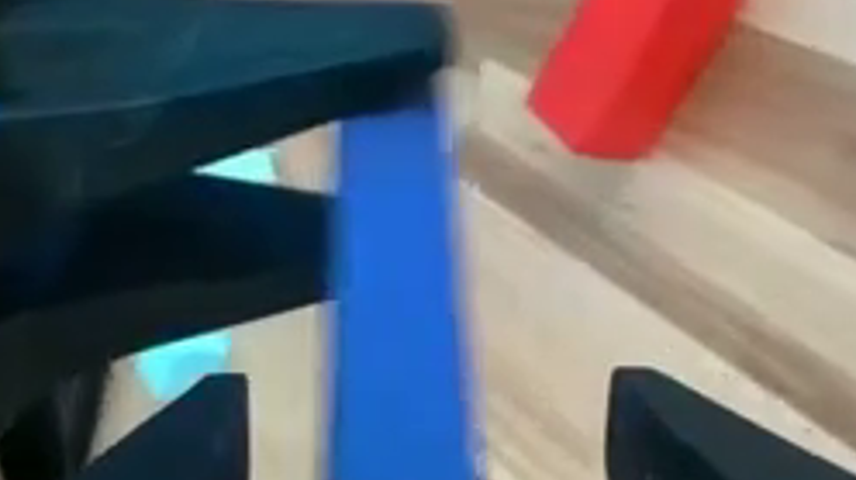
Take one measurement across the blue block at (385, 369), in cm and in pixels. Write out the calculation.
True size ≈ 1.5 cm
Opposite edges: (331, 368), (469, 373)
Apparent size = √((469 − 331)² + (373 − 368)²) = 138 px
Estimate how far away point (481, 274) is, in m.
0.398
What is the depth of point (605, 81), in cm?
31.5
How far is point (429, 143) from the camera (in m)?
0.151
